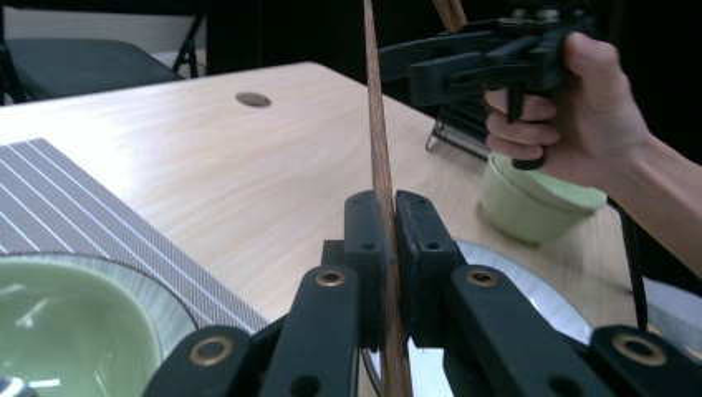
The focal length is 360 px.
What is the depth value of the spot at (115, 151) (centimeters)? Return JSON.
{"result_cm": 33.4}
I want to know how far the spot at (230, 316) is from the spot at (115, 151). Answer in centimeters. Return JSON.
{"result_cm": 21.3}
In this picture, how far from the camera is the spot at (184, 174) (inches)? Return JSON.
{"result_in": 13.2}
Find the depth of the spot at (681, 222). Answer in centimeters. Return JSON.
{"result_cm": 25.4}
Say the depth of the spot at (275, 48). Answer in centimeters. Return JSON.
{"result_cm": 153.2}
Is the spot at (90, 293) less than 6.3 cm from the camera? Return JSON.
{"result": false}
